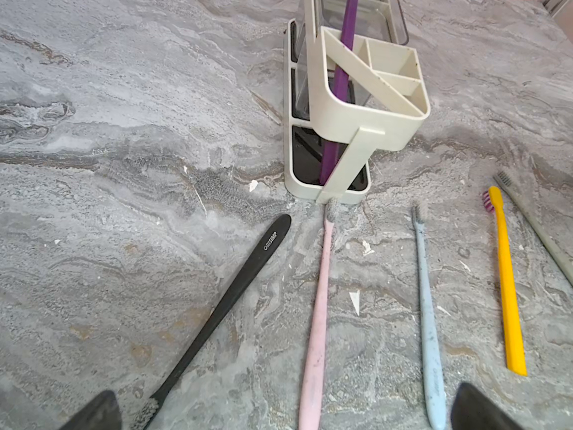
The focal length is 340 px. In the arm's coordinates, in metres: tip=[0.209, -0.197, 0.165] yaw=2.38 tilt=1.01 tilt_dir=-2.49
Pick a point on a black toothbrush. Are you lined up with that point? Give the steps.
Black toothbrush: pixel (272, 236)
Going straight down, the gripper lands at: (231, 409)
Error right in the image ~ 0.024 m
Error up in the image ~ 0.118 m
Image right, in the arm's axes = (cos(yaw), sin(yaw)) = (cos(2.38), sin(2.38)) = (-0.724, 0.690)
Image up, in the arm's axes = (-sin(yaw), cos(yaw)) = (-0.690, -0.724)
Move = error right * image right + error up * image up = 0.024 * (-0.724, 0.690) + 0.118 * (-0.690, -0.724) = (-0.099, -0.069) m
Goal = tip + move = (0.209, -0.197) + (-0.099, -0.069) = (0.110, -0.266) m
Distance to move = sqrt((-0.099)**2 + (-0.069)**2) = 0.121 m
Lined up (within 0.02 m)? 0.121 >= 0.02, so no
